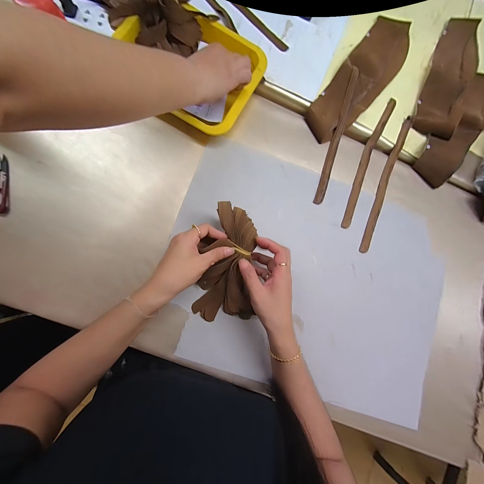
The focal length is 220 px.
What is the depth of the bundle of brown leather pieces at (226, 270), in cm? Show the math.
Edges: (217, 202), (213, 321)
True span ≈ 19.0 cm
Span in the image = √((217 − 213)² + (321 − 202)²) = 119 px
Depth = focal length × true span ÷ span in the image = 220 × 19.0 ÷ 119 = 35.1 cm
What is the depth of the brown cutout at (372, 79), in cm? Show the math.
Edges: (407, 21), (316, 139)
True span ≈ 32.0 cm
Span in the image = √((407 − 316)² + (139 − 21)²) = 149 px
Depth = focal length × true span ÷ span in the image = 220 × 32.0 ÷ 149 = 47.2 cm
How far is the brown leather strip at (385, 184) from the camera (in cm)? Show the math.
Edges: (408, 117), (361, 252)
True span ≈ 29.8 cm
Span in the image = √((408 − 361)² + (252 − 117)²) = 143 px
Depth = focal length × true span ÷ span in the image = 220 × 29.8 ÷ 143 = 45.8 cm
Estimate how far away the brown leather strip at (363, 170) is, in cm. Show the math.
Edges: (390, 99), (341, 227)
True span ≈ 28.6 cm
Span in the image = √((390 − 341)² + (227 − 99)²) = 137 px
Depth = focal length × true span ÷ span in the image = 220 × 28.6 ÷ 137 = 45.9 cm
